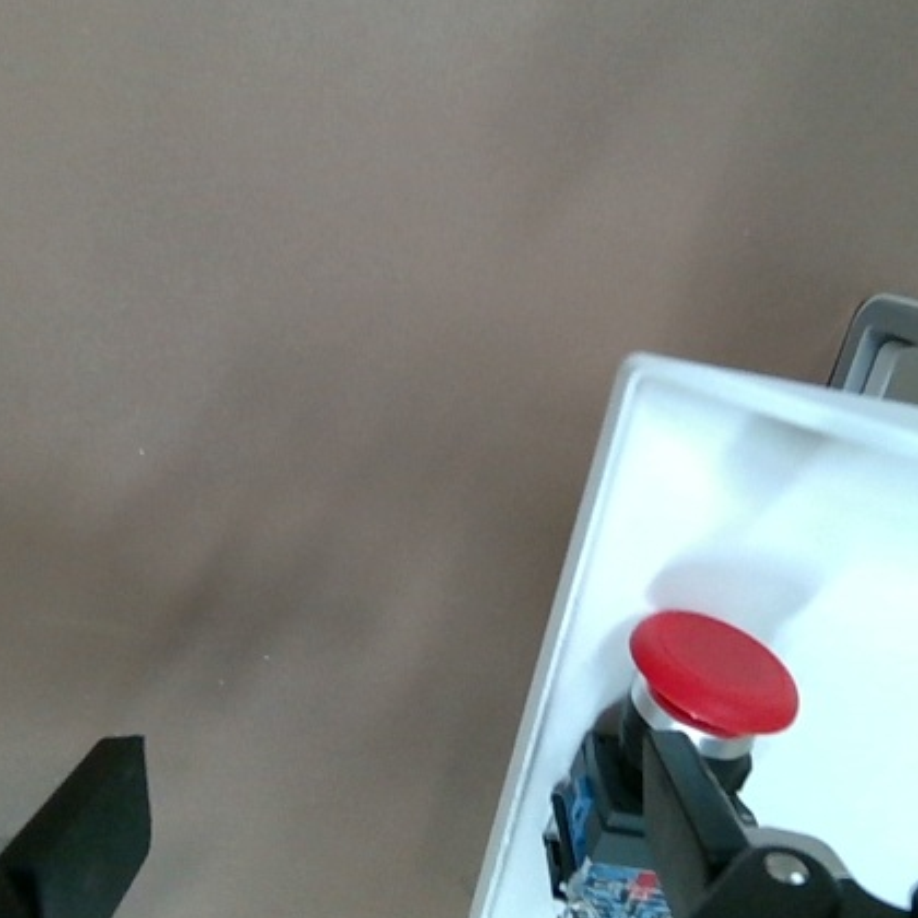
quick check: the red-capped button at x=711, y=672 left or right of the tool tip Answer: Right, no doubt.
